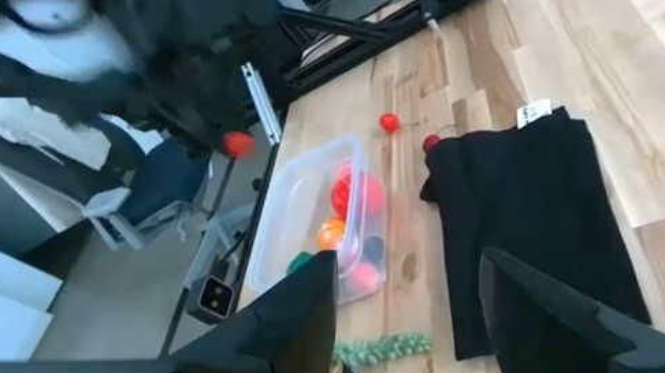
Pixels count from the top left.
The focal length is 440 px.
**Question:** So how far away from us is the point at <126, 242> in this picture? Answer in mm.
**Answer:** 2047mm

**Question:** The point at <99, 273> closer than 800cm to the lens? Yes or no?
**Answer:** Yes

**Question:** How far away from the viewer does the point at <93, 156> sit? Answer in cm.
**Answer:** 209.1cm

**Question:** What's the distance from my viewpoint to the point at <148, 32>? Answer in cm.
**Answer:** 29.1cm

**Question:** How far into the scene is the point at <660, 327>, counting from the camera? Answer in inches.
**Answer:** 10.8in

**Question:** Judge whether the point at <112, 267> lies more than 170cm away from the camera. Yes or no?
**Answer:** Yes

